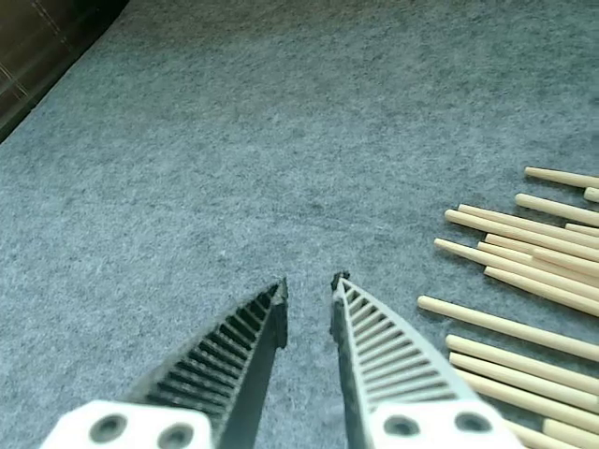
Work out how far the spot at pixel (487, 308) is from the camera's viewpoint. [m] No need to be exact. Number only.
0.18
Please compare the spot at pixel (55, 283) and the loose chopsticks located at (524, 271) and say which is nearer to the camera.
loose chopsticks located at (524, 271)
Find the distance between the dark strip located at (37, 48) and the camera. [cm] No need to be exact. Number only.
48
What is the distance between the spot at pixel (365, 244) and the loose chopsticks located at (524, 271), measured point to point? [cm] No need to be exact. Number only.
7
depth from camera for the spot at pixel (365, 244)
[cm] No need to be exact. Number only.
22
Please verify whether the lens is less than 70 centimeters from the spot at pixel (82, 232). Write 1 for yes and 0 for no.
1
